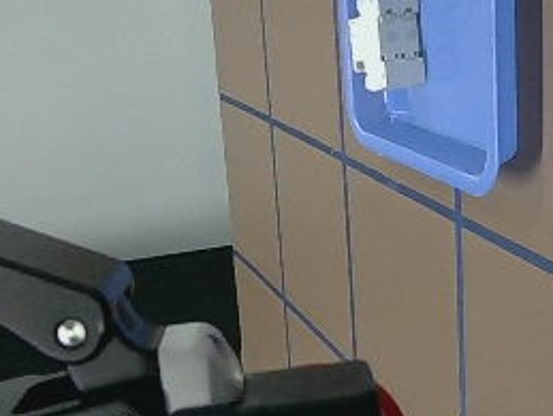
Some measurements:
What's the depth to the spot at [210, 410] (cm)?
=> 18.0 cm.
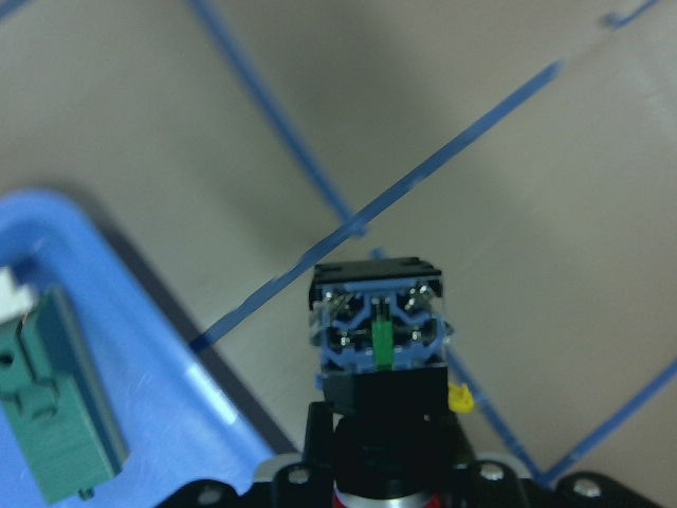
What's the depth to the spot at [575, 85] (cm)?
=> 35.6 cm.
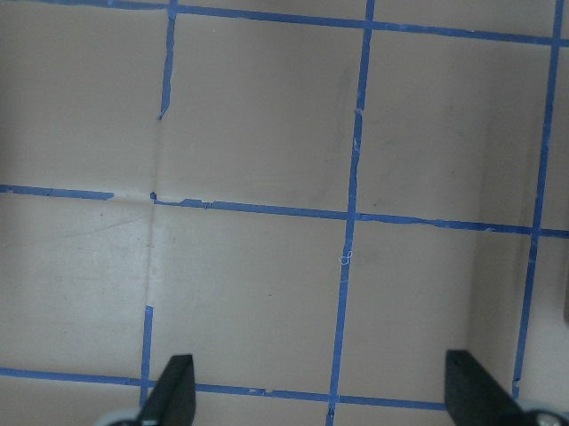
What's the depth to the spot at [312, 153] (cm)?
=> 52.2 cm.
